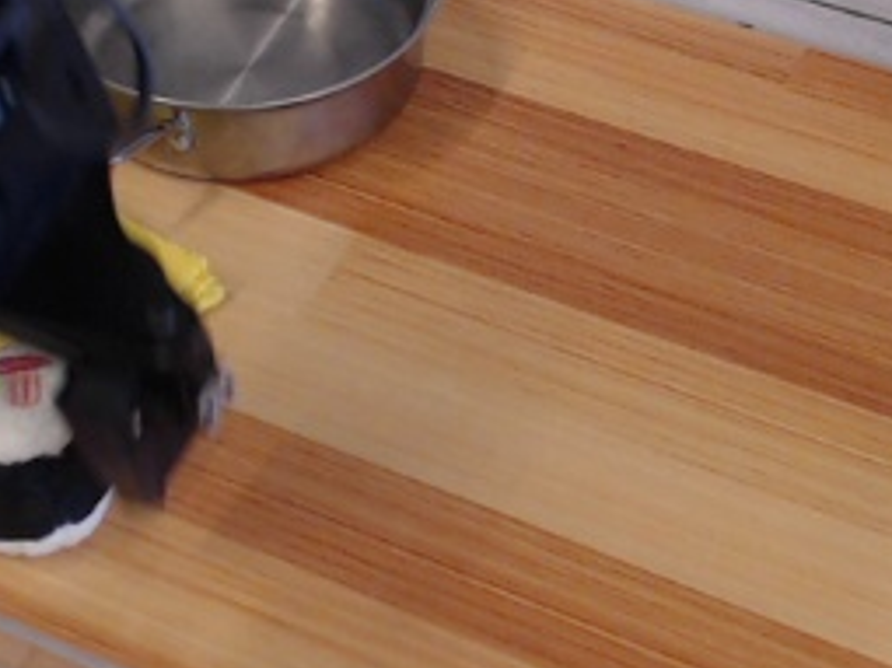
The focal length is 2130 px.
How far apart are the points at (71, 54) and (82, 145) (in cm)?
1.9
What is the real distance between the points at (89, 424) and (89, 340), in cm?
2.2
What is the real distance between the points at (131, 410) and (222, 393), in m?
0.02
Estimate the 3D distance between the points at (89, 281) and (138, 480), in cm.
4.5
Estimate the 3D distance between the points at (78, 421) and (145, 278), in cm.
3.2
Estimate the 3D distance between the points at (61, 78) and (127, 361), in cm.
5.0
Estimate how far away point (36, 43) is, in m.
0.35
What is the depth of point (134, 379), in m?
0.37
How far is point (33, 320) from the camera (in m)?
0.36
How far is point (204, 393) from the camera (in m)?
0.37
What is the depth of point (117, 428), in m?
0.37
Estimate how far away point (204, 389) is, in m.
0.37
